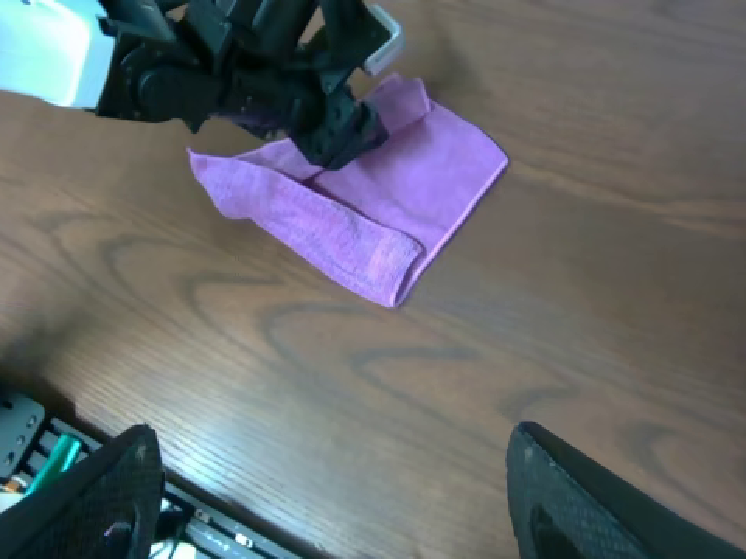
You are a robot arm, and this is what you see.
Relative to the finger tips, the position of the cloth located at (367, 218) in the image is higher.
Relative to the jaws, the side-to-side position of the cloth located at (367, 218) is 3.8 centimetres to the right.
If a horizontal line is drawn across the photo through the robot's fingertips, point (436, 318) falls above it.
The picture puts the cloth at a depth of 50.8 centimetres.
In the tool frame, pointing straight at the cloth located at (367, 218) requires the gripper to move down.
